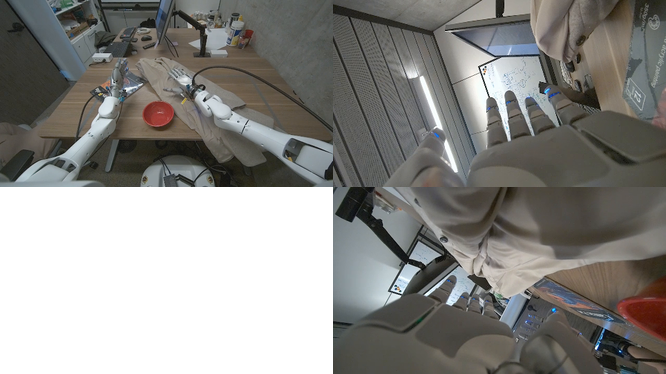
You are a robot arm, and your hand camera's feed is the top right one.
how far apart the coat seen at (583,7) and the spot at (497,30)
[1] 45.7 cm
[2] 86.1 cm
[1]
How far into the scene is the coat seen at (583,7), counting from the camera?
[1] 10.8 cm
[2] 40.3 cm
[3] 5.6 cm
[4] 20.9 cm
[4]
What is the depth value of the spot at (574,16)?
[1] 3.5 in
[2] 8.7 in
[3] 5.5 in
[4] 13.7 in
[2]
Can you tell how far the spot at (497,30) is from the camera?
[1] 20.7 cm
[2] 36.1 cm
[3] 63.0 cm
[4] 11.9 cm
[3]
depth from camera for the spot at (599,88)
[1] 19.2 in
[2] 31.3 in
[1]
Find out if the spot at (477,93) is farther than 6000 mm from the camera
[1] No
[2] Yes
[1]
